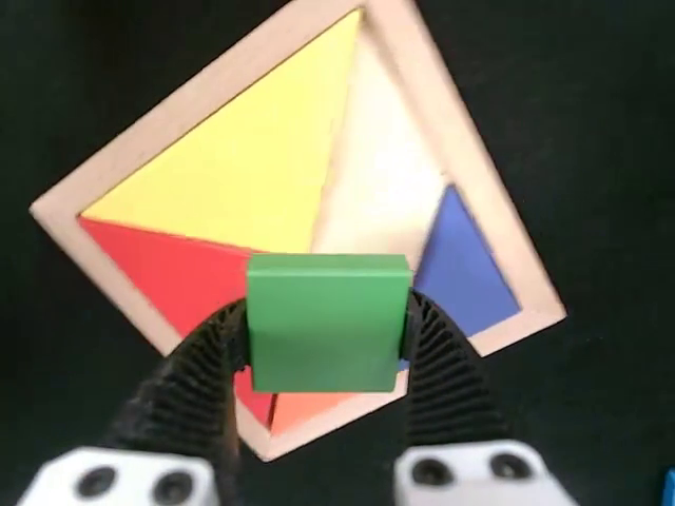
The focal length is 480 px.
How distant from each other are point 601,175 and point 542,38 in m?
0.045

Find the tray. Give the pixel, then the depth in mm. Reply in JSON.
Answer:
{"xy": [468, 169], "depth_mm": 137}

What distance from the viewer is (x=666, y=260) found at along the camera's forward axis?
15.5cm

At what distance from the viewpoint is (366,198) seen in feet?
0.472

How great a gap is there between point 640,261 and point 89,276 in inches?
7.06

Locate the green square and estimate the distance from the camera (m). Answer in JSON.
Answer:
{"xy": [328, 342], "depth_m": 0.122}

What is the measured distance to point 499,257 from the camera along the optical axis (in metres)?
0.147

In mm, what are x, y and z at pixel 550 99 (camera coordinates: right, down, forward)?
(62, -42, 136)

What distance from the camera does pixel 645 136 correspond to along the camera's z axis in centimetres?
14.0

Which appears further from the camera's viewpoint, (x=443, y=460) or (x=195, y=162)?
(x=195, y=162)

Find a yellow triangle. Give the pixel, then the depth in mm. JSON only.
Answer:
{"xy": [244, 159], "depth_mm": 135}

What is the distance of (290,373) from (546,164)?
96 millimetres

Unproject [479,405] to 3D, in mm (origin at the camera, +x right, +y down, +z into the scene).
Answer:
(28, 30, 91)

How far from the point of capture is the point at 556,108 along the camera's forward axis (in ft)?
0.450

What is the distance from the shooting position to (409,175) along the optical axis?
14.1 centimetres

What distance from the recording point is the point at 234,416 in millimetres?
94

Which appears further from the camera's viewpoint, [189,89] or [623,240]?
[623,240]

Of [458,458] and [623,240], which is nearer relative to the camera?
[458,458]

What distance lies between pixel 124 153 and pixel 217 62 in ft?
0.122

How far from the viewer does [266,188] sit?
13.8cm
